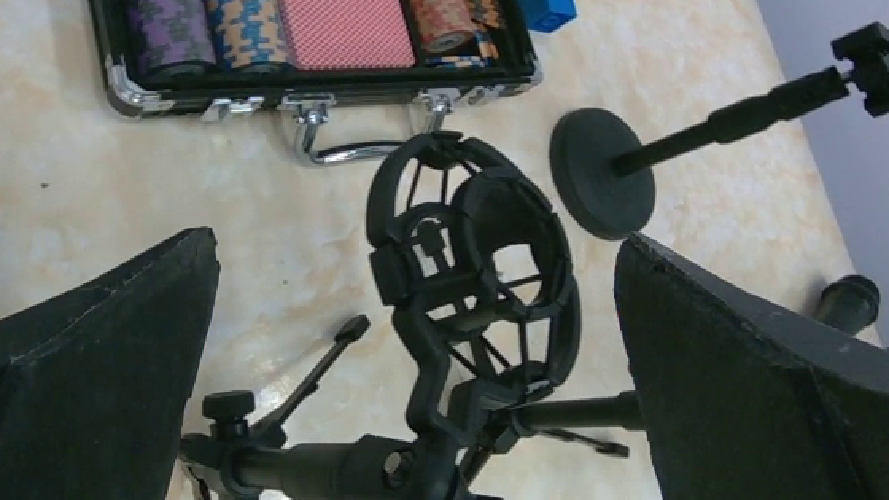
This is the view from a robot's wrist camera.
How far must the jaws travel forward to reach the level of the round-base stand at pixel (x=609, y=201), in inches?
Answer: 9.5 inches
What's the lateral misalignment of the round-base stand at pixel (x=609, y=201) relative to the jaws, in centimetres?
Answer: 15.6 centimetres to the right
